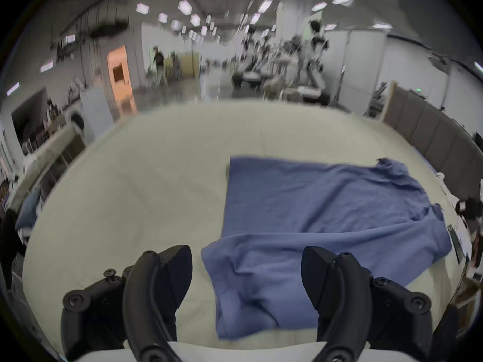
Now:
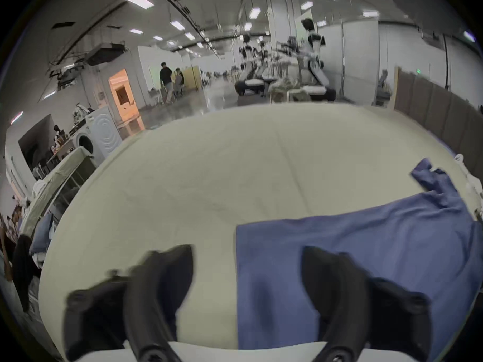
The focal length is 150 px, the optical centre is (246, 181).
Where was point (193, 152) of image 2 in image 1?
[175, 139]
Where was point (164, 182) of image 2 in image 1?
[149, 161]
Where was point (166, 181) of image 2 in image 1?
[151, 160]
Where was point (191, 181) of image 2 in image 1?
[170, 162]
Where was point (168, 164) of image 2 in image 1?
[154, 147]
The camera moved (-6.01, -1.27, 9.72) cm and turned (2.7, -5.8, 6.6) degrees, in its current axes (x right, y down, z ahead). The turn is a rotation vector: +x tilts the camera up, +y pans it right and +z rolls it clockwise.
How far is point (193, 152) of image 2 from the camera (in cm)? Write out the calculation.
Same point in image 1: (175, 139)
Lens distortion: too large to triangulate
Estimated depth ~ 41.3 cm
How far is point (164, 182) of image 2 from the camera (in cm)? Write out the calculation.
Same point in image 1: (149, 161)
Lens distortion: too large to triangulate
Estimated depth ~ 32.7 cm
